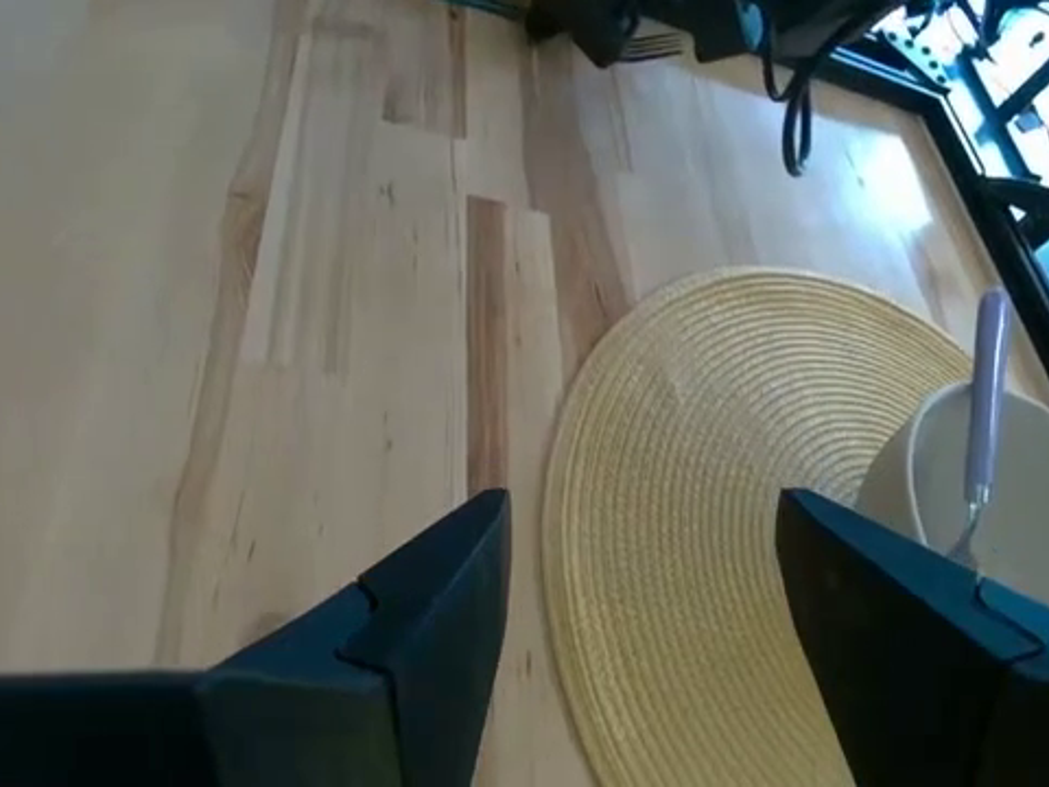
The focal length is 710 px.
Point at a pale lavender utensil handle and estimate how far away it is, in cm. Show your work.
Position in the image: (995, 324)
Endpoints: (979, 506), (995, 290)
Apparent size = √((995 - 979)² + (506 - 290)²) = 217 px
Real size ≈ 9.0 cm
Distance = focal length × real size / apparent size = 710 × 9.0 / 217 = 29.4 cm
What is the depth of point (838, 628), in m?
0.086
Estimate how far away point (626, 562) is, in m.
0.285
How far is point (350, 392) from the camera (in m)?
0.278
